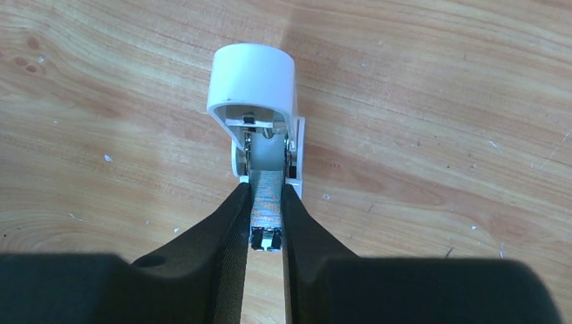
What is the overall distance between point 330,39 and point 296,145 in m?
0.04

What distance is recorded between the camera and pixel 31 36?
0.16 m

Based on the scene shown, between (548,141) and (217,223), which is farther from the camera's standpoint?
(548,141)

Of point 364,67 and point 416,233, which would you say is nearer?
point 364,67

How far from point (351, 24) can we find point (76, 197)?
154mm

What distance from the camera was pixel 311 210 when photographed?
0.18m

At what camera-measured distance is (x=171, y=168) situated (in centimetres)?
17.5

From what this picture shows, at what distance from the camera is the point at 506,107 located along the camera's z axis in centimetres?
15.3

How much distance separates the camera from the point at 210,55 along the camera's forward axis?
15.4 cm

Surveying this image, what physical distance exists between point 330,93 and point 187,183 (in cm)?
7.8

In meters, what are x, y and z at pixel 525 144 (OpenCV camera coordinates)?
(0.101, -0.007, 0.158)

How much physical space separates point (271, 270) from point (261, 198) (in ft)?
0.20

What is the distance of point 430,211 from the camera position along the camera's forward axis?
0.568 ft

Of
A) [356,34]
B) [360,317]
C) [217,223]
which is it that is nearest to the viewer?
[360,317]

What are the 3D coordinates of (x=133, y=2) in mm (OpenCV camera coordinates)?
(-62, -65, 148)

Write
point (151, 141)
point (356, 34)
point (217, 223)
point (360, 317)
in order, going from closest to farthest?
point (360, 317), point (217, 223), point (356, 34), point (151, 141)

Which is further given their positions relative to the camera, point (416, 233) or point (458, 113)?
point (416, 233)

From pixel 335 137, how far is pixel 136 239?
113 mm

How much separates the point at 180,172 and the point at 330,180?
0.07 meters

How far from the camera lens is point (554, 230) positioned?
172 mm

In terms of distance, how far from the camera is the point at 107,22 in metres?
0.15

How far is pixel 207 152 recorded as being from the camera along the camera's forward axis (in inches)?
6.70

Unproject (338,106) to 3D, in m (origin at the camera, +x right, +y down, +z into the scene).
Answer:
(0.022, -0.024, 0.158)
